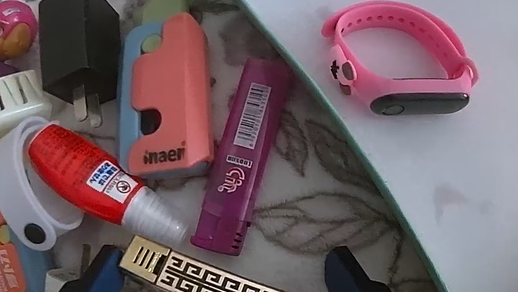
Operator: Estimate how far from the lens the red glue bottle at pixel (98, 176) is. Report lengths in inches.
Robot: 4.7 inches
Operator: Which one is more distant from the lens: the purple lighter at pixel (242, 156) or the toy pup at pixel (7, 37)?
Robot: the toy pup
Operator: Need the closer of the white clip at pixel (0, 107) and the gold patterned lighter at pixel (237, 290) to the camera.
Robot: the gold patterned lighter
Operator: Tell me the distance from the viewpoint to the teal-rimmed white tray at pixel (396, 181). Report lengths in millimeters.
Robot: 114 millimeters
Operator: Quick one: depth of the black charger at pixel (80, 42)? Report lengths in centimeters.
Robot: 11.8 centimeters
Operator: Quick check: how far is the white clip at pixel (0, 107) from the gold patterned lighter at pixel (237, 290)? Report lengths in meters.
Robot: 0.134 meters
